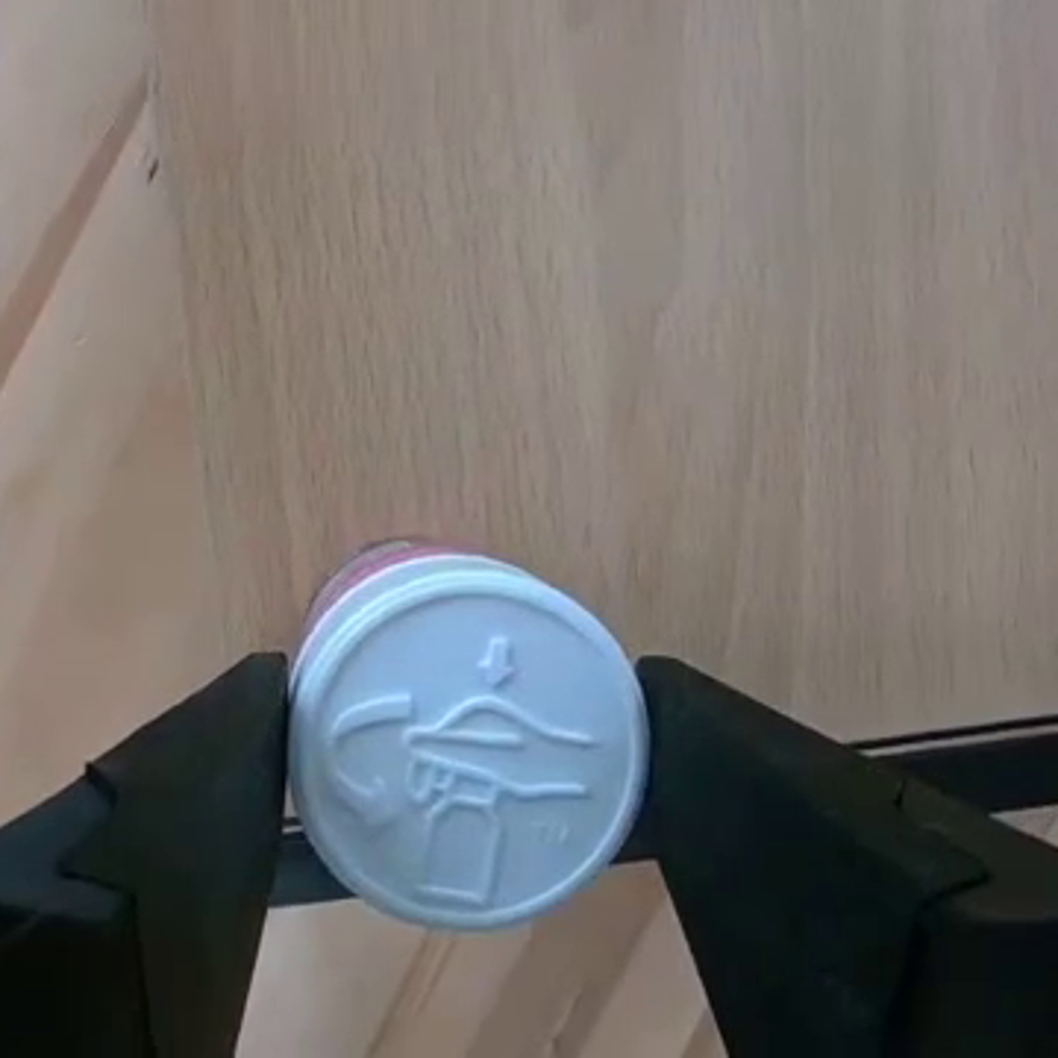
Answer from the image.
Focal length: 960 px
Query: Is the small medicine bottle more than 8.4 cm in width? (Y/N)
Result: N
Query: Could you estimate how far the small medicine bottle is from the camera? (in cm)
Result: 9.3
